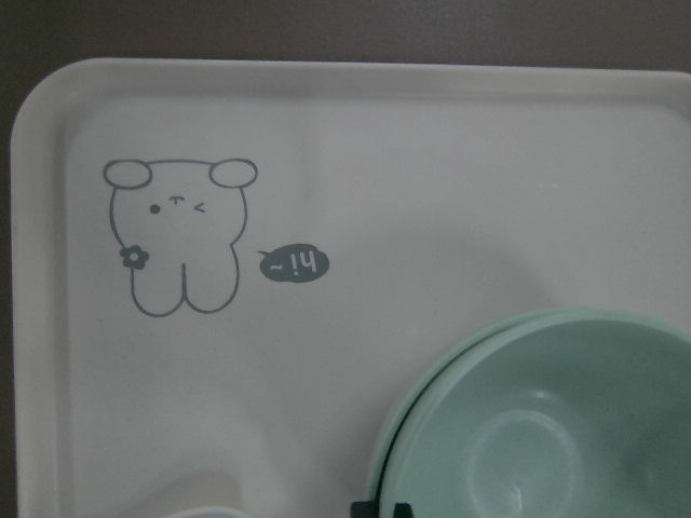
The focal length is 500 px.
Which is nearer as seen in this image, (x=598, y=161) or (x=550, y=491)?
(x=550, y=491)

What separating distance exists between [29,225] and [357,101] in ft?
0.455

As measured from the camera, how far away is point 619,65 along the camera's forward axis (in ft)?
0.757

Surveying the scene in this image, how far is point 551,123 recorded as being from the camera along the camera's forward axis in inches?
8.82

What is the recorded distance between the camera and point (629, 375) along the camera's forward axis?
19.0 cm

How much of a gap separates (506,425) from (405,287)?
0.227 ft

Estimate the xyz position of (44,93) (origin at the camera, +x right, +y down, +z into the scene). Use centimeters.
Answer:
(-11.5, -6.5, 19.1)

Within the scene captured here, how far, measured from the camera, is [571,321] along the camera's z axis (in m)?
0.183

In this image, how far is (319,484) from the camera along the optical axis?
0.206 metres

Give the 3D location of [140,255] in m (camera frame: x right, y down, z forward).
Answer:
(-0.081, -0.003, 0.199)

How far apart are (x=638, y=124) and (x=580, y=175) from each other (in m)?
0.038

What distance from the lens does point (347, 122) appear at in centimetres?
21.2

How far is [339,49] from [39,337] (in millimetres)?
167

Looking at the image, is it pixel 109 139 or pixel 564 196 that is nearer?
pixel 109 139

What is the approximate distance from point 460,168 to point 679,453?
0.457 feet

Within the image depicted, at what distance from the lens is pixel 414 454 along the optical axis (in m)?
0.191

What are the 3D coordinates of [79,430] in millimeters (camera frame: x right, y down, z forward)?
(-103, 65, 194)

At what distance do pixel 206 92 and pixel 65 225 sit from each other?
77 millimetres

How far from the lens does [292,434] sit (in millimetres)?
205

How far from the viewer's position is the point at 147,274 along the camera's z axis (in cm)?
20.0
